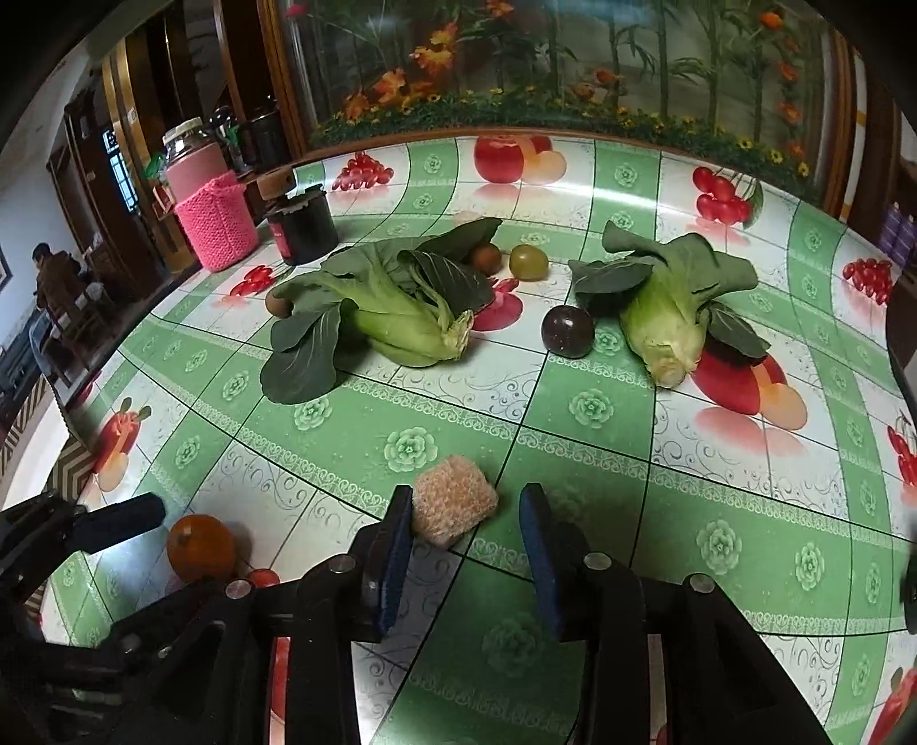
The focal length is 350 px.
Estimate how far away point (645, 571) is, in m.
0.105
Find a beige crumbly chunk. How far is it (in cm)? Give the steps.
Position in the image: (453, 495)
Opposite edges: (424, 472), (469, 529)
Apparent size = √((469 − 424)² + (529 − 472)²) = 73 px
Real size ≈ 2.4 cm
Distance from the camera = focal length × real size ÷ apparent size = 350 × 2.4 ÷ 73 = 11.5 cm
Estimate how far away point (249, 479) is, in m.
0.145
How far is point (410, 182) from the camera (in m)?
0.324
